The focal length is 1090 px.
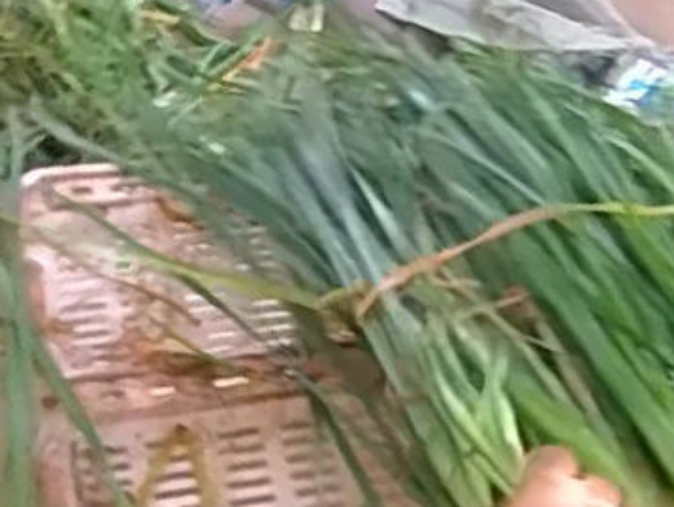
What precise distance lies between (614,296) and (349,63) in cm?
31.3

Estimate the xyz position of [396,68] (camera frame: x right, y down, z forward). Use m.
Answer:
(0.045, -0.140, 0.825)

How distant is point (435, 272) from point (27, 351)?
0.783 ft

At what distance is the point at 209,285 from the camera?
69.4 cm

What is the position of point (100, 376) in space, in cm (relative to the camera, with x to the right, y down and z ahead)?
(-13.7, 7.1, 63.0)

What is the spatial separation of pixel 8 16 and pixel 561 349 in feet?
2.596

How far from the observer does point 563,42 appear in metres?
1.363

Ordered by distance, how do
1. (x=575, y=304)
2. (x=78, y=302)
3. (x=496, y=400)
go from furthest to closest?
(x=78, y=302), (x=575, y=304), (x=496, y=400)

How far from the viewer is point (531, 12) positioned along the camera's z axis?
1.361 meters

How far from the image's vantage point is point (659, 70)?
136.0 cm

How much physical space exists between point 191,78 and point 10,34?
0.272 metres

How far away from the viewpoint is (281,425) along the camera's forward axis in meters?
0.633

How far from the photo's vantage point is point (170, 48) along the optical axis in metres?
1.357

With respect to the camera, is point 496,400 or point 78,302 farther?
point 78,302

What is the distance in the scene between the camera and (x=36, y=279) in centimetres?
66.6

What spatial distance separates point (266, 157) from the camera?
74.2 cm

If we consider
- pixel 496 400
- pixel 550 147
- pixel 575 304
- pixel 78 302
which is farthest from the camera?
pixel 550 147

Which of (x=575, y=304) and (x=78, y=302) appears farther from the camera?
(x=78, y=302)

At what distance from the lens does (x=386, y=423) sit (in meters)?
0.635

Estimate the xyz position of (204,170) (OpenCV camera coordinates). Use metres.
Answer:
(-0.092, -0.057, 0.749)

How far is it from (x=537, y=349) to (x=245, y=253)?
0.224 metres

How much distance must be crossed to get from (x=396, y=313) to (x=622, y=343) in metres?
0.122
